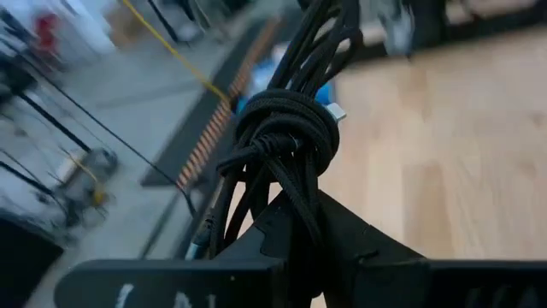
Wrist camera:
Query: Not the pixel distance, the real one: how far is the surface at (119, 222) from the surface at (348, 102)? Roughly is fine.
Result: In the real scene, the surface at (119, 222) and the surface at (348, 102) are separated by 208 cm, point to point.
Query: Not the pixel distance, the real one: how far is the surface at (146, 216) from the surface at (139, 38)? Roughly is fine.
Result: In the real scene, the surface at (146, 216) and the surface at (139, 38) are separated by 479 cm, point to point.
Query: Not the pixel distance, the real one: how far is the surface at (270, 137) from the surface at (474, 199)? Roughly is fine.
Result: In the real scene, the surface at (270, 137) and the surface at (474, 199) are separated by 33 cm, point to point.
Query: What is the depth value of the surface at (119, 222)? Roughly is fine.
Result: The surface at (119, 222) has a depth from the camera of 204 cm.
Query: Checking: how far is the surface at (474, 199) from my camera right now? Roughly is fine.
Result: The camera is separated from the surface at (474, 199) by 32 cm.
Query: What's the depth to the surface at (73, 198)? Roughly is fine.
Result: Measured from the camera, the surface at (73, 198) is 241 cm away.
